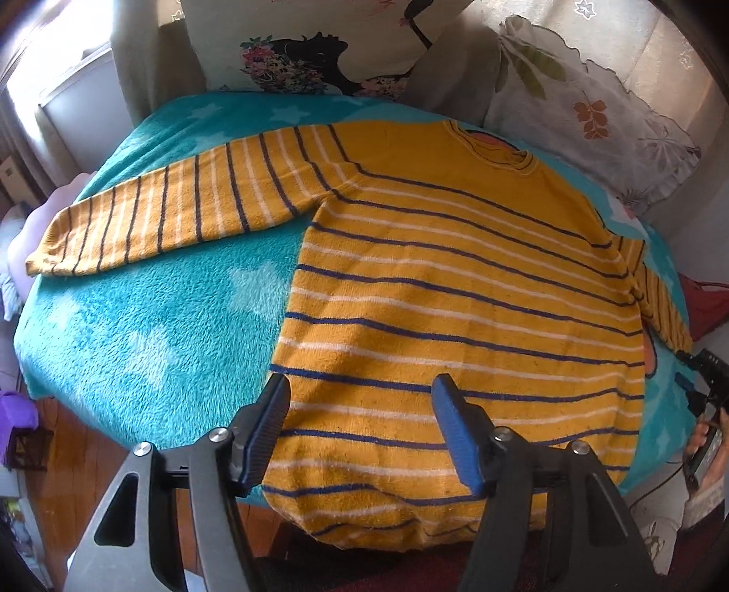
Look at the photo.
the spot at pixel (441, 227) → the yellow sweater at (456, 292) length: 0.07 m
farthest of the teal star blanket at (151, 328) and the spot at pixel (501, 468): the teal star blanket at (151, 328)
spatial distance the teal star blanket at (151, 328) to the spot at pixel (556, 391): 0.35 m
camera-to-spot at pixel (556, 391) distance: 0.20 m
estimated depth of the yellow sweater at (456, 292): 0.22 m
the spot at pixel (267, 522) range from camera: 0.64 m
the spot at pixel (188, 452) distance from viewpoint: 0.06 m
